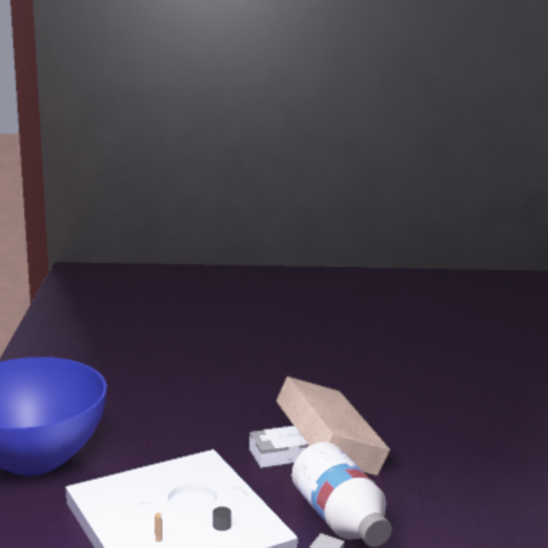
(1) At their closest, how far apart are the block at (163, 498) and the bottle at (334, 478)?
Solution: 3.9 cm
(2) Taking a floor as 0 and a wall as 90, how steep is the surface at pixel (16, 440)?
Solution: 80°
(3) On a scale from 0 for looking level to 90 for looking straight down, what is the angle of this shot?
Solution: 20°
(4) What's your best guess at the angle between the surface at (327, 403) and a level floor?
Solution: 23°
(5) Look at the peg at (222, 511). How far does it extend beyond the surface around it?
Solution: 1.6 cm
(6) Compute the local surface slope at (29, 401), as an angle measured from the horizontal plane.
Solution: 57°
